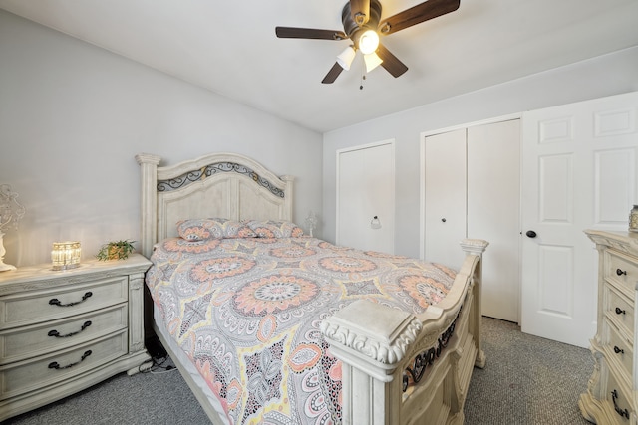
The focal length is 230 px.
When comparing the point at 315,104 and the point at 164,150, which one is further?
the point at 315,104

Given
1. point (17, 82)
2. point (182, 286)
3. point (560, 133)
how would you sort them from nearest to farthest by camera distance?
point (182, 286) → point (17, 82) → point (560, 133)

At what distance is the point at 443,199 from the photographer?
2762mm

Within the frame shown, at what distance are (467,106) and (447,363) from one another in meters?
2.69

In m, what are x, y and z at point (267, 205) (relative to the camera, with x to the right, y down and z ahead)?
(-0.68, -0.09, 3.02)

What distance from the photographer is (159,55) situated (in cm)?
201

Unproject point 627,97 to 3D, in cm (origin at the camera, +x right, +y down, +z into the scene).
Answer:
(238, -89, 177)

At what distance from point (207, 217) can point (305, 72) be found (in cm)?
179

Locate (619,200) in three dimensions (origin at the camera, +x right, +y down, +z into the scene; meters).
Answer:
(2.39, -0.10, 1.83)

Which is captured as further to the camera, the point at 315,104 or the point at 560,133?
the point at 315,104

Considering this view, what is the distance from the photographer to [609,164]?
6.09ft

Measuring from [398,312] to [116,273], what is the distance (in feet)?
6.26

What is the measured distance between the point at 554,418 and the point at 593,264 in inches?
53.8

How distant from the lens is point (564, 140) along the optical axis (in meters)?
2.01

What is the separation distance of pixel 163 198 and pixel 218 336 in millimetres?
1774

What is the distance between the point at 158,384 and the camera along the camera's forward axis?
1533mm

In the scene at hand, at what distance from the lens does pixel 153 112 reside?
220 cm

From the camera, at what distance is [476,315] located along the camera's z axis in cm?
165

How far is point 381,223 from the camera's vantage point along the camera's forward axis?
130 inches

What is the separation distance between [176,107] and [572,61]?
3.71m

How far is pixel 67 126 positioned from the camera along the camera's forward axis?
5.81ft

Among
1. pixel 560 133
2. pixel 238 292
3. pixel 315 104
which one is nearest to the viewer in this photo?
pixel 238 292

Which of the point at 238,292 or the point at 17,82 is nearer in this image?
the point at 238,292
